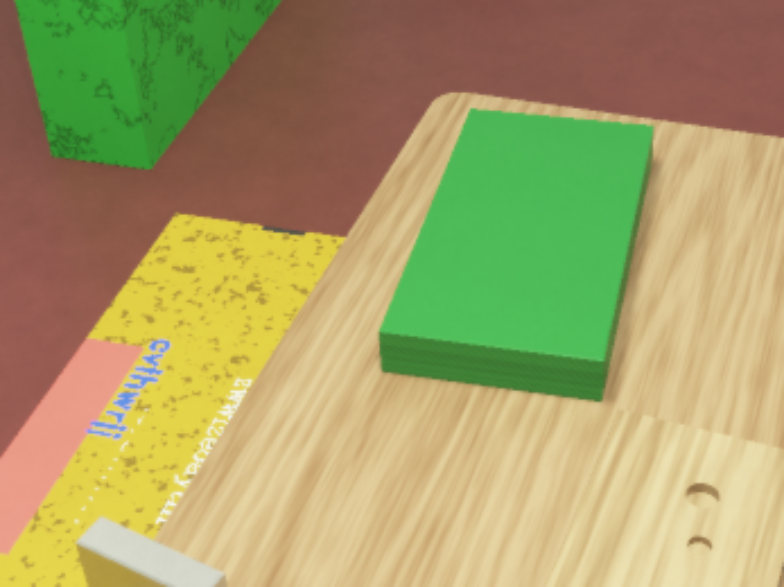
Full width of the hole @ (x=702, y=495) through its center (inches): 0.5
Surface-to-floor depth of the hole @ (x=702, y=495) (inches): 0.2
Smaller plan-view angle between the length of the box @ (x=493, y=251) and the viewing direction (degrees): 18
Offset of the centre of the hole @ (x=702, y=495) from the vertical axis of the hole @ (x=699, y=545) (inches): 1.1
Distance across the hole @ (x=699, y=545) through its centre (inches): 0.4
